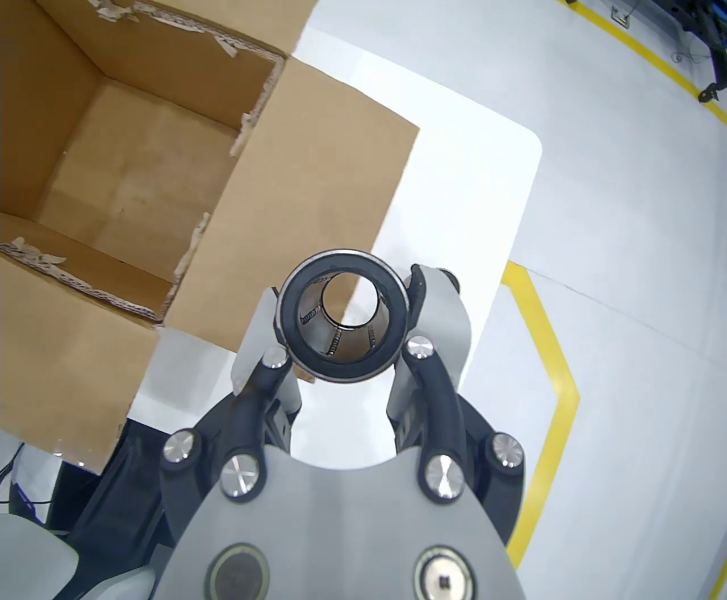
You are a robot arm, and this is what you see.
the spot at pixel (188, 337) depth: 34.2 cm.
the spot at pixel (433, 225) depth: 38.1 cm.
the spot at pixel (616, 312) depth: 105.9 cm.
the spot at pixel (396, 128) depth: 21.7 cm.
the spot at pixel (598, 163) depth: 112.7 cm.
